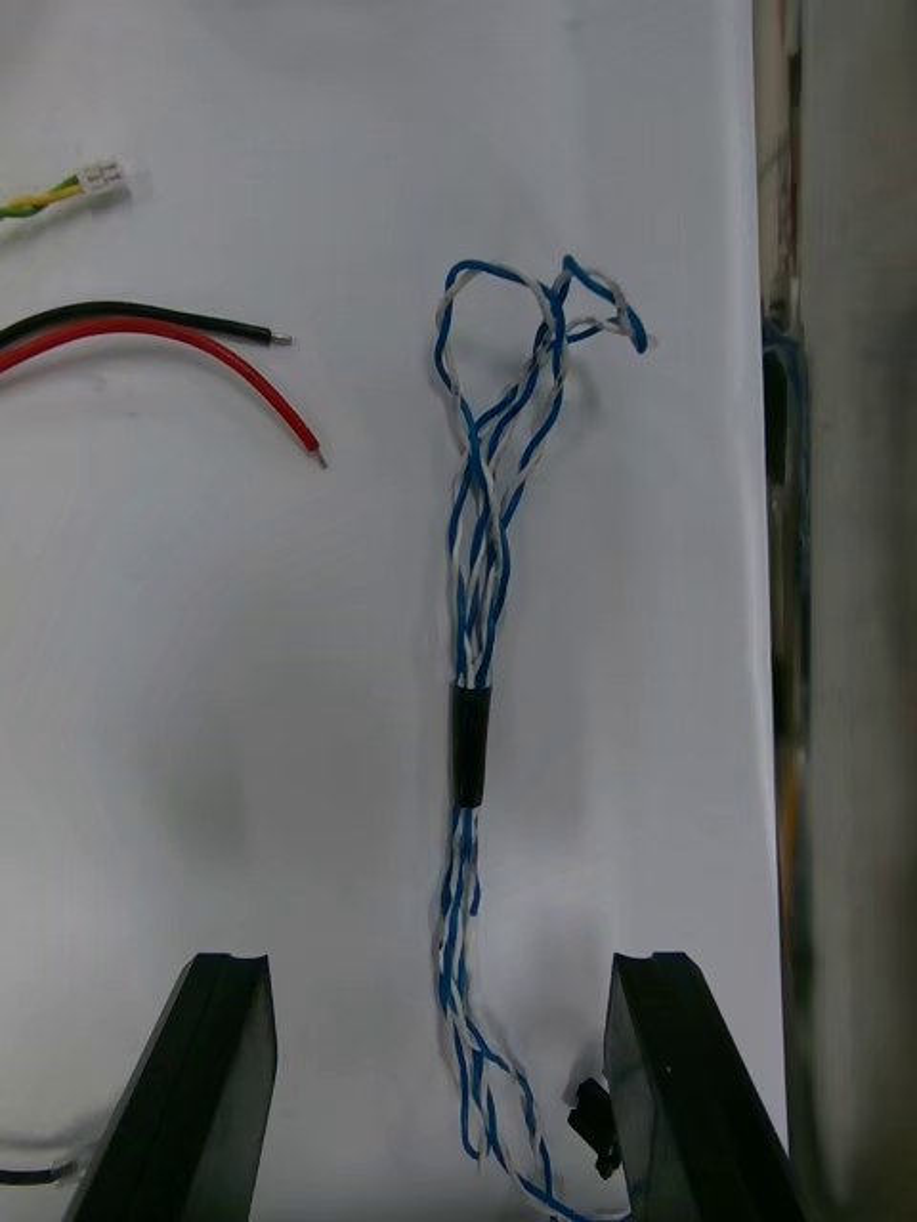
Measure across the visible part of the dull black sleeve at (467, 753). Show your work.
True span ≈ 2.0 cm
Endpoints: (465, 809), (471, 690)
Apparent span = sqrt((471 - 465)^2 + (809 - 690)^2) = 119 px
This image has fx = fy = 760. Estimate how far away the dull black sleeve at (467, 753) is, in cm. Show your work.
Distance from the camera = focal length * true span / apparent span = 760 * 2.0 / 119 = 12.8 cm
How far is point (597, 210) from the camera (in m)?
0.106
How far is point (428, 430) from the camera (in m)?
0.111
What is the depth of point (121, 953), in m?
0.125
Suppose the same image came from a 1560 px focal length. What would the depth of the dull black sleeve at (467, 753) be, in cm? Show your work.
Distance from the camera = focal length * true span / apparent span = 1560 * 2.0 / 119 = 26.2 cm
